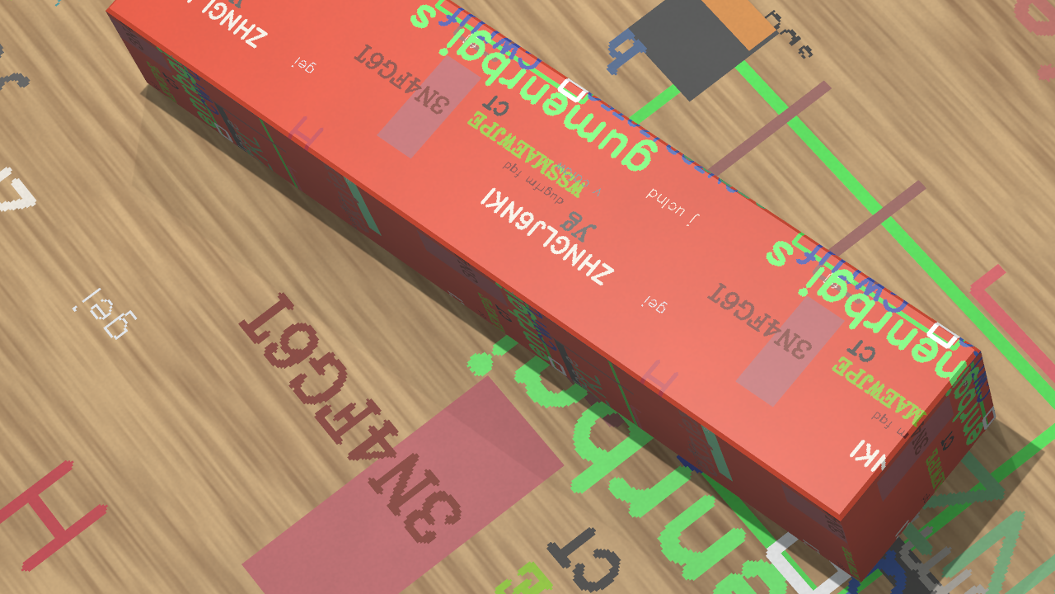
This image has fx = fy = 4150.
Along the viewing direction, how far away is the box at [591, 250] in cm?
Answer: 84.5cm.
In three-dimensional space, how far apart are the box at [591, 250] and the spot at pixel [718, 455] in cm?
Answer: 5.0cm.
How far is the spot at pixel [226, 127] from me, looking through this camera in cm?
Answer: 90.4cm.
Tell me how far into the scene the spot at pixel [718, 455] sits, measured from the camera. In cm, please.
Answer: 83.5cm.
So how far away from us is the spot at pixel [634, 357] in this picture in cm?
Answer: 83.3cm.
What's the camera's distance to the spot at pixel [45, 417] in cm?
Answer: 89.2cm.
